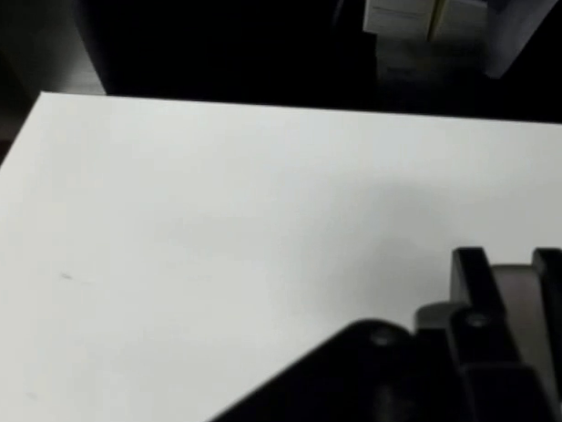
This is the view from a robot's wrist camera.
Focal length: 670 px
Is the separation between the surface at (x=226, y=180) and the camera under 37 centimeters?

Yes.

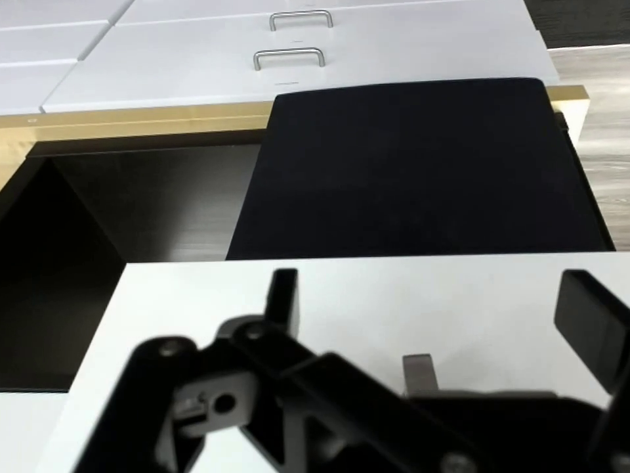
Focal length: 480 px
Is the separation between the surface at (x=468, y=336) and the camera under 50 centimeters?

Yes.

